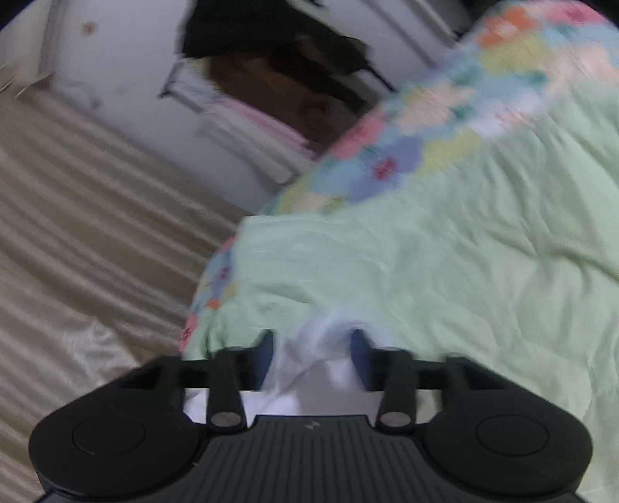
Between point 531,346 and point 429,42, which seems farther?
point 429,42

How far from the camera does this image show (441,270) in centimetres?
25.0

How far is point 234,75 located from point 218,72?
62mm

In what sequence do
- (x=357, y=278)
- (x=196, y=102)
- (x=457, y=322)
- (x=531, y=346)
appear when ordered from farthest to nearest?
(x=196, y=102) → (x=357, y=278) → (x=457, y=322) → (x=531, y=346)

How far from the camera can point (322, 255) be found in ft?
1.034

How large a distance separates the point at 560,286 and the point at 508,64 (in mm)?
375

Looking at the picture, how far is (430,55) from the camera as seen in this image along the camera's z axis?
2.585ft

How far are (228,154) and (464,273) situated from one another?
1.431 meters

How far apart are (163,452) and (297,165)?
97.0 centimetres

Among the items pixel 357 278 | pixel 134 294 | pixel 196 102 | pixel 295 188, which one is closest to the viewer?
pixel 357 278

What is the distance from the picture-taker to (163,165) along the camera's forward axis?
139.8 cm

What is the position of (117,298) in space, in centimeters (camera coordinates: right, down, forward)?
(-84.2, 12.7, 102.0)

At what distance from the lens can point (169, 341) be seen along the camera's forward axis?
3.520 ft

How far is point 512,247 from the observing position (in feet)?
0.640

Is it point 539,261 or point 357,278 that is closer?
point 539,261

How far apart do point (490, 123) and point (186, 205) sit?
1.491m

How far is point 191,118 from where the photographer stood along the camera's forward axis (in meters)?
1.209

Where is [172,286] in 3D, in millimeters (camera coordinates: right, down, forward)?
(-683, 83, 1271)

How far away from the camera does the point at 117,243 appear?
1130mm

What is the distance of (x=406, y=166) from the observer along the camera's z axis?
368 mm

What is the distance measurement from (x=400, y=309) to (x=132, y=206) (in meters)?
1.436

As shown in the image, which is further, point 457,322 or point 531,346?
point 457,322

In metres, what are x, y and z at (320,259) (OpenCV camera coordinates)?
(0.006, -0.010, 0.309)
